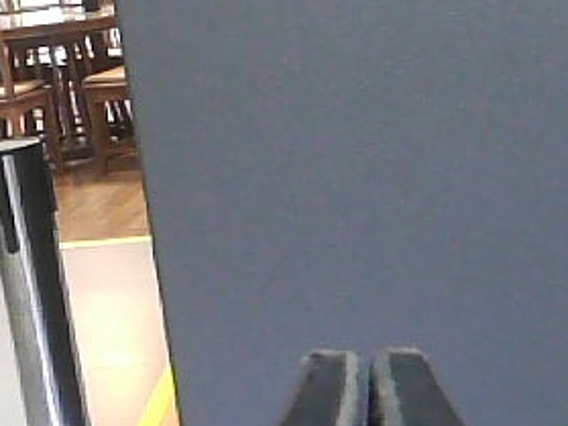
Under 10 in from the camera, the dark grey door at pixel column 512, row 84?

No

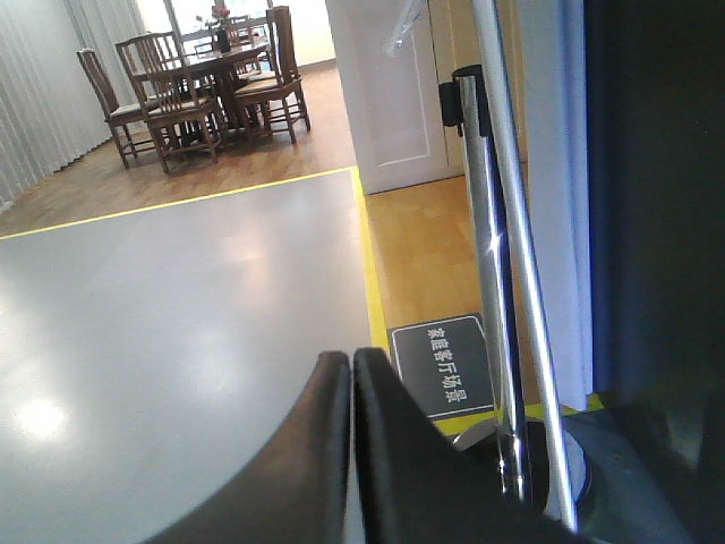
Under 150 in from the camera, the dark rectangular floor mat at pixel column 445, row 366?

Yes

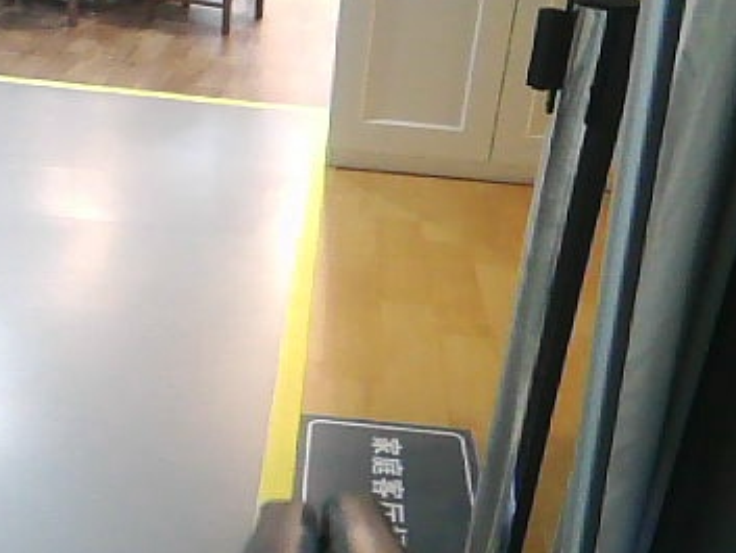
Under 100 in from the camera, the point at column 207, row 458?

Yes

